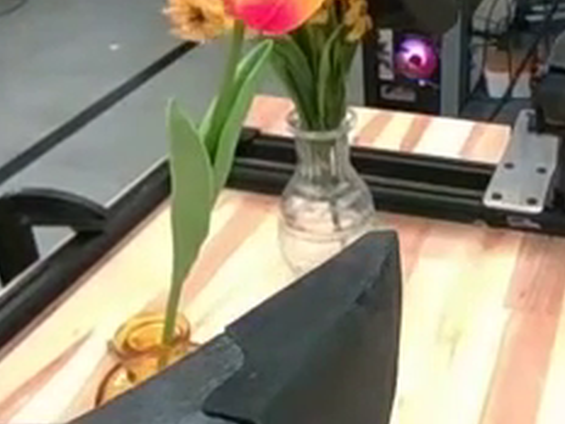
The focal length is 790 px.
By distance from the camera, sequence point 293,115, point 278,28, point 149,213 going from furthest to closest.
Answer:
1. point 149,213
2. point 293,115
3. point 278,28

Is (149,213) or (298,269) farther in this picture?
(149,213)

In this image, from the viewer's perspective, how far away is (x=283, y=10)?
284 millimetres

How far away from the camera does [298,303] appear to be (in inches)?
3.37

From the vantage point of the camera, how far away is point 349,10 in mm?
447

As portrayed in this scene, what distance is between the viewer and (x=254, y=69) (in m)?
0.326

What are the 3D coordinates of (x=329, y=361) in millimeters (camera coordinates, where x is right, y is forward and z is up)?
(5, 77, -14)

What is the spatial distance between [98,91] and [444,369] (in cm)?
279.3

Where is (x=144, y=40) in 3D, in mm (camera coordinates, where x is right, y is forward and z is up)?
(-569, 3582, 743)

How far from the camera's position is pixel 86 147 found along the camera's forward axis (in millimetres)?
2772

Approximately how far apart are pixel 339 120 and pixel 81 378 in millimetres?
235

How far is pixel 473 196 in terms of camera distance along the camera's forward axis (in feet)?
2.213

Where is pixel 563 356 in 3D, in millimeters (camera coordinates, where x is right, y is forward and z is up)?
(189, 519, -100)

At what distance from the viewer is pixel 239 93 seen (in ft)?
1.073

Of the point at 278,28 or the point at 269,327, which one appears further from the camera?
the point at 278,28

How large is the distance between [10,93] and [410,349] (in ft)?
9.481

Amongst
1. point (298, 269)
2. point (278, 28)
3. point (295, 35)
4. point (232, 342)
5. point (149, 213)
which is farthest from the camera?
point (149, 213)

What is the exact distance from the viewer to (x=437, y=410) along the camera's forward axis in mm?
498

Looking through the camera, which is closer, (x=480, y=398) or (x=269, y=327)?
(x=269, y=327)

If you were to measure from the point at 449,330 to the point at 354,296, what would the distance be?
0.491 m

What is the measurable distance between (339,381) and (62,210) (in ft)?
2.046

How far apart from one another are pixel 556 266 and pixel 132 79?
9.152ft

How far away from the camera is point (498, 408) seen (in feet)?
1.614
